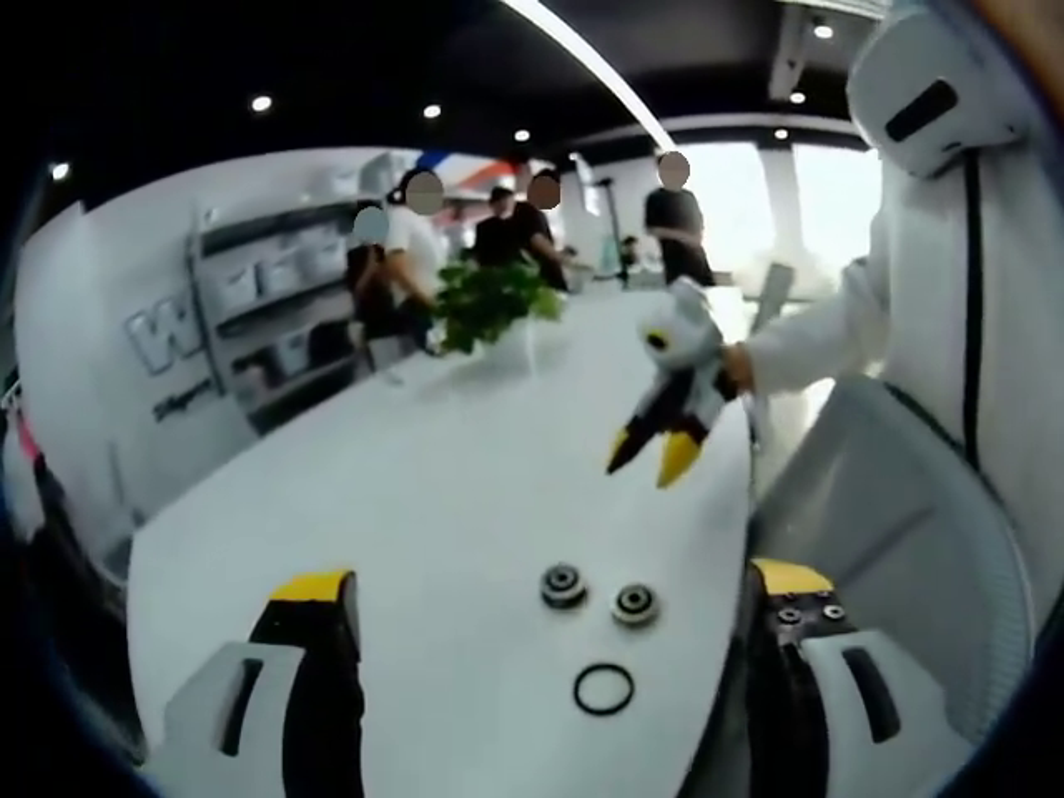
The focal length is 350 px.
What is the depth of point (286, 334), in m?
1.795
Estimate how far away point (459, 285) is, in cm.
85.7
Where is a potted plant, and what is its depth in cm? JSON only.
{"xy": [491, 300], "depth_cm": 81.7}
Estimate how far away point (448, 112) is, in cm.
270.2
